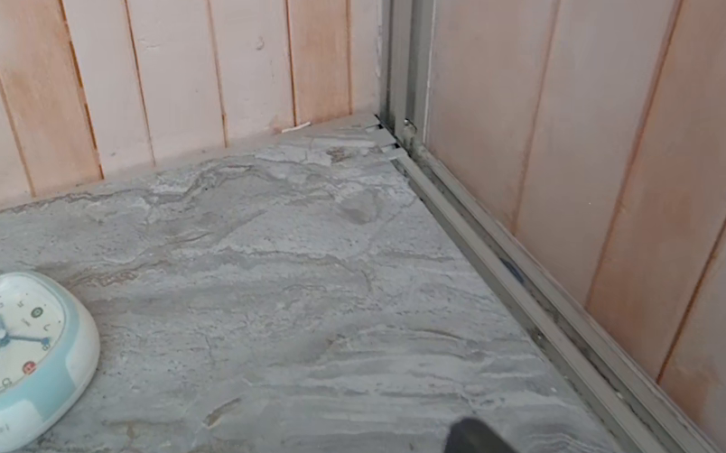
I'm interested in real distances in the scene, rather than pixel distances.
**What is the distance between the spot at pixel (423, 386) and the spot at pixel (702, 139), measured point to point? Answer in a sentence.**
In the real scene, the spot at pixel (423, 386) and the spot at pixel (702, 139) are separated by 18.3 cm, point to point.

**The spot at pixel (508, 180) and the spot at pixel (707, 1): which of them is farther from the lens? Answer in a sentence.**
Comparing the spot at pixel (707, 1) and the spot at pixel (508, 180), the more distant object is the spot at pixel (508, 180).

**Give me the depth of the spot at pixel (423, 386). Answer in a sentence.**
From the viewpoint of this photo, the spot at pixel (423, 386) is 37.8 cm away.

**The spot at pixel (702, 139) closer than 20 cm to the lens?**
no

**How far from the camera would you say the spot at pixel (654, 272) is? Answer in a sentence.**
The spot at pixel (654, 272) lies at roughly 43.0 cm from the camera.

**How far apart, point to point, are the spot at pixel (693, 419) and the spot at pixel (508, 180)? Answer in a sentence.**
The estimated distance from the spot at pixel (508, 180) to the spot at pixel (693, 419) is 16.7 cm.

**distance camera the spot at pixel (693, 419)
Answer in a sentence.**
The z-distance from the camera to the spot at pixel (693, 419) is 44.0 cm.

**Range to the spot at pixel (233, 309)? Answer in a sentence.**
The camera is separated from the spot at pixel (233, 309) by 40.3 cm.

